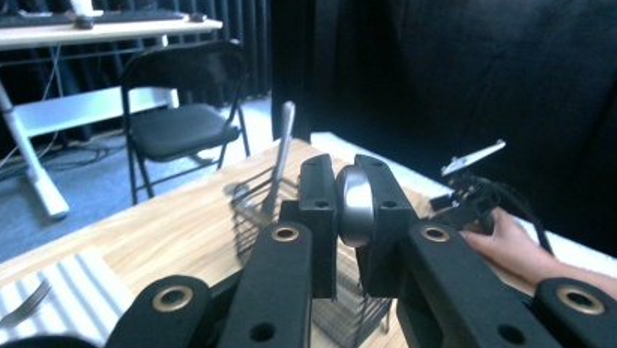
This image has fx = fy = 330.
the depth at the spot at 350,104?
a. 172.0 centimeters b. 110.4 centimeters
a
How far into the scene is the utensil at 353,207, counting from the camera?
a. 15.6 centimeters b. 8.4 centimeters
b
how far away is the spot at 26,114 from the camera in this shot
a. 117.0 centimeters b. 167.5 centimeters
b
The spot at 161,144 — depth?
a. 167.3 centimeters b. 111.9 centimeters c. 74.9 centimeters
b
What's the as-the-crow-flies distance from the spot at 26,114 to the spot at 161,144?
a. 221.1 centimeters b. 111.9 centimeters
b
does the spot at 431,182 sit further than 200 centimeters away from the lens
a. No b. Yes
a
